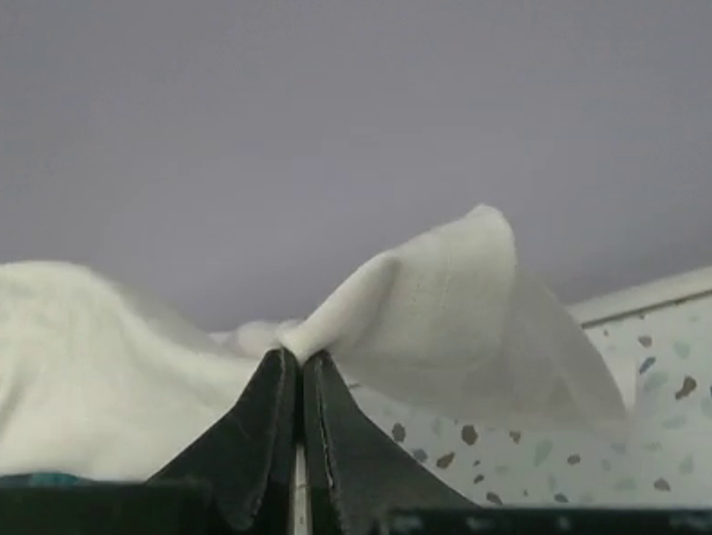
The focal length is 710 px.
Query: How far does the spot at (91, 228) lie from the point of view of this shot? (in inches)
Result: Around 21.3 inches.
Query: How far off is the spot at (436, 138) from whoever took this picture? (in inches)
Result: Around 18.2 inches.
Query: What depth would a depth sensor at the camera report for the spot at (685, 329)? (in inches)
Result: Around 22.1 inches.
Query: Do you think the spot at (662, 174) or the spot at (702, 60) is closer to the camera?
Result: The spot at (702, 60).
